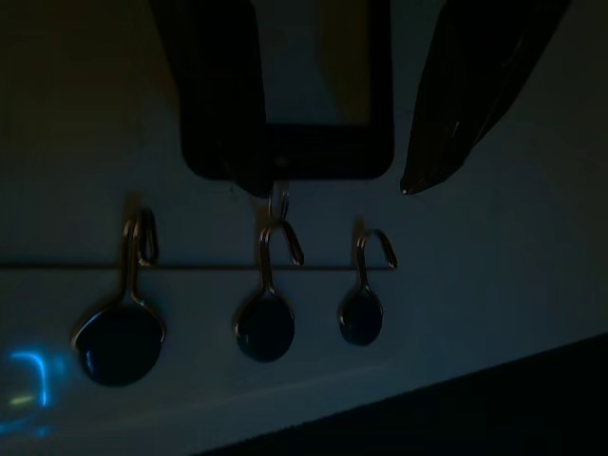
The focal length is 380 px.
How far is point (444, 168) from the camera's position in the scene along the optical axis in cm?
8.6

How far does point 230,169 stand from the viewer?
0.294 feet

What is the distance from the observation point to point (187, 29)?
0.06 meters

